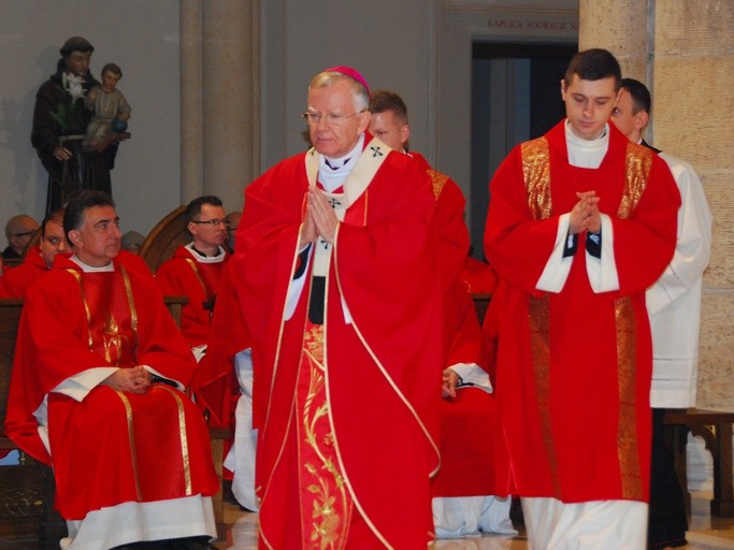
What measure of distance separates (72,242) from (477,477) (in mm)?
2181

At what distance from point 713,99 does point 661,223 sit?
4.08m

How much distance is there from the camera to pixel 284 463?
8757 millimetres

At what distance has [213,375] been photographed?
524 inches

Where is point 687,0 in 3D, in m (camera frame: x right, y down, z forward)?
(1.68, -1.44, 13.37)

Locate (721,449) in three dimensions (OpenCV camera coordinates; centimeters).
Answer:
(177, 87, 1272)

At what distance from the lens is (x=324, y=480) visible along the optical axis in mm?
8647

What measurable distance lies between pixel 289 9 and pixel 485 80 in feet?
23.7

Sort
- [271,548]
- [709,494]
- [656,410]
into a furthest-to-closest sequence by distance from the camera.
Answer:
[709,494] → [656,410] → [271,548]

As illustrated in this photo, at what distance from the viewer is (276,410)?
8.85 meters

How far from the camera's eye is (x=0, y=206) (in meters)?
21.7

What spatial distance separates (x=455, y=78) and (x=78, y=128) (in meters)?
4.61

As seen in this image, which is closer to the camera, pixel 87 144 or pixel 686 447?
pixel 686 447

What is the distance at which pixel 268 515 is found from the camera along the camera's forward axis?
8.71 m

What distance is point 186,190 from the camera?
2207cm

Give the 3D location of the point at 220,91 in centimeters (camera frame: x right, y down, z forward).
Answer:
(-125, -156, 2174)

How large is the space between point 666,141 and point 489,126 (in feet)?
55.3

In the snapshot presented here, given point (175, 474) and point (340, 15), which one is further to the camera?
point (340, 15)

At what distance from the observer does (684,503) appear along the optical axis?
11.5 m

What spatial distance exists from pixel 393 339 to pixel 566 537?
1090mm

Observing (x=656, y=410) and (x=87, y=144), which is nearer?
(x=656, y=410)

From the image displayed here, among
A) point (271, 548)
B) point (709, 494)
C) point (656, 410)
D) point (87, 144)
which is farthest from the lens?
point (87, 144)

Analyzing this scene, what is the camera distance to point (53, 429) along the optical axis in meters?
11.1
